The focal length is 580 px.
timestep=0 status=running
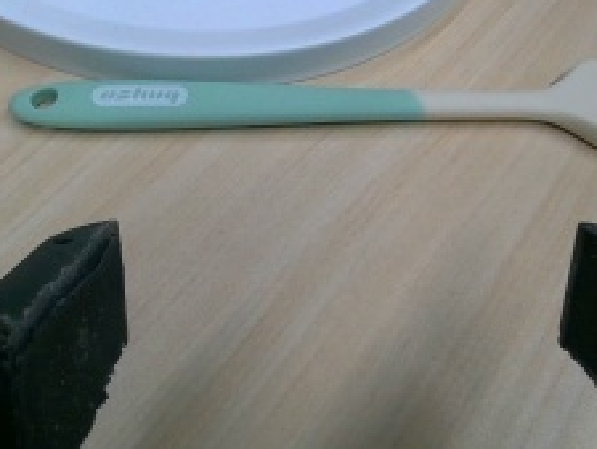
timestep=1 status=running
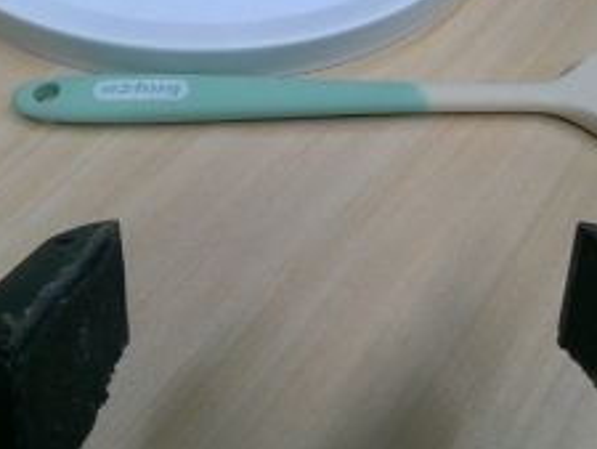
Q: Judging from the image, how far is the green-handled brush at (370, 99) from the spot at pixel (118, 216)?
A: 7.3 cm.
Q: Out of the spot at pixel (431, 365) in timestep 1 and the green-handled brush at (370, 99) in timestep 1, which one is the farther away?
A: The green-handled brush at (370, 99) in timestep 1.
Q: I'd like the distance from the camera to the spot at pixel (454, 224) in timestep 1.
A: 14.6 cm.
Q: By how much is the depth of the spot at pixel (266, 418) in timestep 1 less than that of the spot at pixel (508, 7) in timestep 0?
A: 7.4 cm.
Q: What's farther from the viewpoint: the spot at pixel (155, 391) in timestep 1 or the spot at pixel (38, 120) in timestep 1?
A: The spot at pixel (38, 120) in timestep 1.
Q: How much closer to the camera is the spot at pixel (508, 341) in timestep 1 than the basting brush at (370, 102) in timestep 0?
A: 2.6 cm.
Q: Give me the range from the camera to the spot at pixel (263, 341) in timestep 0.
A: 12.9 cm.
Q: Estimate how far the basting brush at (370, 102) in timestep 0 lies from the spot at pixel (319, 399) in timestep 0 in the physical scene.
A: 8.0 cm.
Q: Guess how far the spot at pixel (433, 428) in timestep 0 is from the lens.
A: 12.3 cm.
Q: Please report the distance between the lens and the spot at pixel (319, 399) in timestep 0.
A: 12.4 cm.
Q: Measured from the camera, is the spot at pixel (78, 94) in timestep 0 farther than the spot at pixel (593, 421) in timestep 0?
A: Yes.
